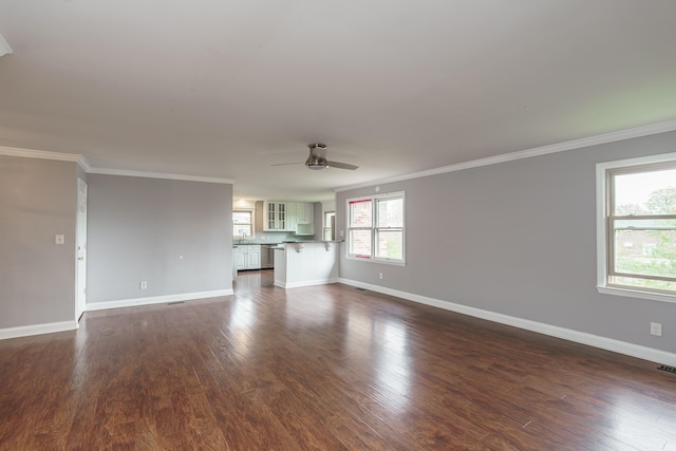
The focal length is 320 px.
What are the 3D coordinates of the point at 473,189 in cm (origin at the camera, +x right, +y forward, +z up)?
(214, 506, 57)

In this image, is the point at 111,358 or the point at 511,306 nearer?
the point at 111,358

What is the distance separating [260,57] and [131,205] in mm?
4894

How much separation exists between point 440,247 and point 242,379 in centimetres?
390

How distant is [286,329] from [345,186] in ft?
13.6

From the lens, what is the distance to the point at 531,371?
309cm

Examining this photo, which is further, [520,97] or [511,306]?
[511,306]

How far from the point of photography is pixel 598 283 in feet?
12.1

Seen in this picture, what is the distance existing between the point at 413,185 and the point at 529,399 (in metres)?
4.16

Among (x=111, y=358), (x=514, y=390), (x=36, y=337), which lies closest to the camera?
(x=514, y=390)

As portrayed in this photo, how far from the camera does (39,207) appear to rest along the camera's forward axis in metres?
4.26

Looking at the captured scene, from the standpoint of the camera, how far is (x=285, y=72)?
2.17 meters

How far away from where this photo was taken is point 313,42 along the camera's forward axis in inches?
71.9

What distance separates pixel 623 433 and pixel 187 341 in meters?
4.14

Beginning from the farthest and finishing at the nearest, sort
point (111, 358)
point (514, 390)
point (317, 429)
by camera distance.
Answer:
point (111, 358), point (514, 390), point (317, 429)

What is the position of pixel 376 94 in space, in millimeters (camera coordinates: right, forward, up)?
(304, 2525, 1032)

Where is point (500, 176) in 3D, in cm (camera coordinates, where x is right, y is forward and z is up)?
(237, 469, 71)

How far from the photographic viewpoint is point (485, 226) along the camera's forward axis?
193 inches

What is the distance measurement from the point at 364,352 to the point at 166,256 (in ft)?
14.1

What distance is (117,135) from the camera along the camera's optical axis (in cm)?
360

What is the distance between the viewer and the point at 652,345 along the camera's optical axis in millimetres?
3326

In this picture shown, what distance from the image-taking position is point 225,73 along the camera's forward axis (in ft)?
7.14

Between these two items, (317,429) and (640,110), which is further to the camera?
(640,110)
